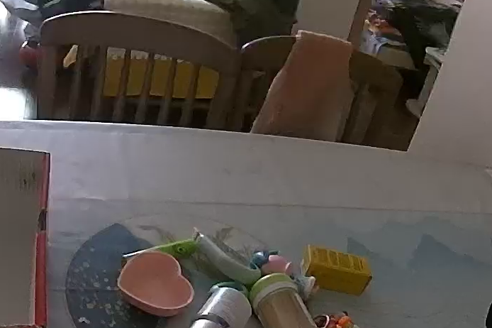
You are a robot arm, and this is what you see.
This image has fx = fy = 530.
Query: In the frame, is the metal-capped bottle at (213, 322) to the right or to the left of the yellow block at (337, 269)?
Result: left
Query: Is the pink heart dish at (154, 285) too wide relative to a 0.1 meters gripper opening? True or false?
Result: false
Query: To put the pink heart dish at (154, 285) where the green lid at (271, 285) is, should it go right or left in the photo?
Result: right
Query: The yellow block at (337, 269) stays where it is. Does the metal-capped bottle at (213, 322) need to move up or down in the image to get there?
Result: up
